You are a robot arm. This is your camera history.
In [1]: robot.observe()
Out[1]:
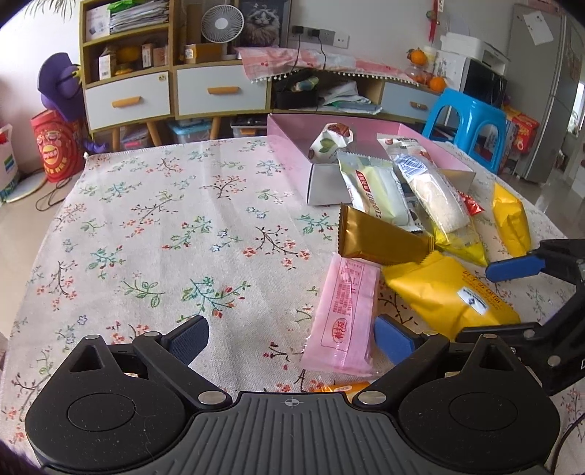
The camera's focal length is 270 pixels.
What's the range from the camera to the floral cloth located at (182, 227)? 240 mm
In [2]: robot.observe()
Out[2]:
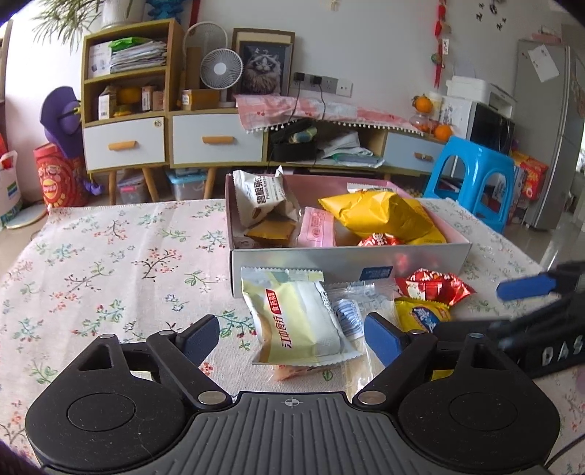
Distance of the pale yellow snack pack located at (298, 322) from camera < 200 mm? yes
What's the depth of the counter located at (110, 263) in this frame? 242 mm
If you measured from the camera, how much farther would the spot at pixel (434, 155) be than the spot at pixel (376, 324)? 1085 mm
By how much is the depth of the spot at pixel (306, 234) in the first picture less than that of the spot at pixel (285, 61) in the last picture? 805 mm
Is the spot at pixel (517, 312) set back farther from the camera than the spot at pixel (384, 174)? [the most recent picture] no
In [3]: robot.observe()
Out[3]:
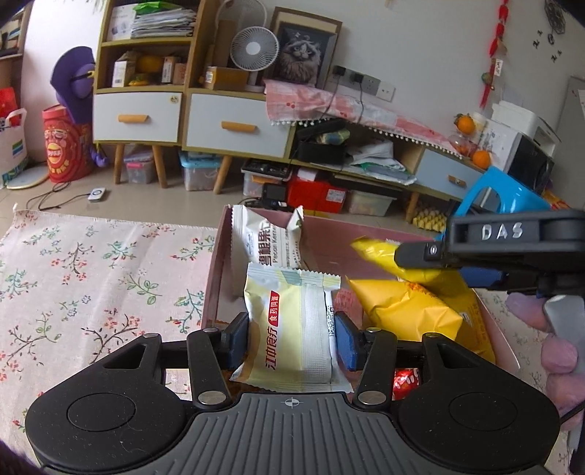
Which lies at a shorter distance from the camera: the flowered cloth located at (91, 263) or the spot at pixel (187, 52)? the flowered cloth located at (91, 263)
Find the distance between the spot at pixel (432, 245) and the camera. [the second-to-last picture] 235 mm
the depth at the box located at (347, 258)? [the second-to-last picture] 218 mm
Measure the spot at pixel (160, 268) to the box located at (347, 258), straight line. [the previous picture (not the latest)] 178 mm
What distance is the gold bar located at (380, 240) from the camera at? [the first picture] 201 mm
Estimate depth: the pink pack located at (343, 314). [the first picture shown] 154 mm
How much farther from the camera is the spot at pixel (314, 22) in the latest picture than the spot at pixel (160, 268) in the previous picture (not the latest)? 581 mm
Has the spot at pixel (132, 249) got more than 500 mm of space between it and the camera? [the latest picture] no
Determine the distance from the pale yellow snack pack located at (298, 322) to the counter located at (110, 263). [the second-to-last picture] 215 mm
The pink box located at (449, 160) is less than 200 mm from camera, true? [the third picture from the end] no
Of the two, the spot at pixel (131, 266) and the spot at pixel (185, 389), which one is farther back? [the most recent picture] the spot at pixel (131, 266)
